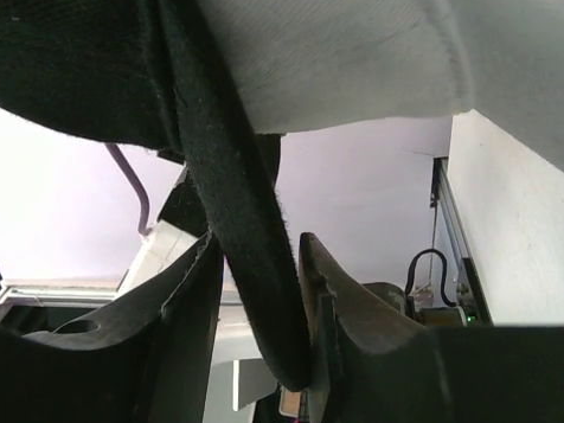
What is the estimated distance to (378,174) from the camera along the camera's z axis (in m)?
0.794

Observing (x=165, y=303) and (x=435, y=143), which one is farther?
(x=435, y=143)

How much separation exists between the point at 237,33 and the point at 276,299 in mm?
56

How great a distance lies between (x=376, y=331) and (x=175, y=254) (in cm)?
42.1

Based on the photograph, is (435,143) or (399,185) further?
(399,185)

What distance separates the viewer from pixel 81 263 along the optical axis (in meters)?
1.004

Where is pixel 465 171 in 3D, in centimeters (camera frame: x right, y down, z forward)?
(23.5, -5.2, 59.2)

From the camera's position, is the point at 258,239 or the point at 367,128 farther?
the point at 367,128

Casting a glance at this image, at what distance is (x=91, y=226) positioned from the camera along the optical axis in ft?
3.082

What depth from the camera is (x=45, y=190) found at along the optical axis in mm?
901

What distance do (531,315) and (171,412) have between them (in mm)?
362

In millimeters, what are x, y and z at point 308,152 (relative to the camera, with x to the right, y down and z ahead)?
(45, -100, 782)

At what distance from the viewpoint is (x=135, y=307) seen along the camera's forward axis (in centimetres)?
8.6

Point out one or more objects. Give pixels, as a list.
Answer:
- white cap (376, 18)
- black band (251, 279)

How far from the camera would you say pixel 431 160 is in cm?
76.6

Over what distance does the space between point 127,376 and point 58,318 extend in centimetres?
120.7

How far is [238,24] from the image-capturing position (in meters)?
0.082

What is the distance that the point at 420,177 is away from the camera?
0.788m
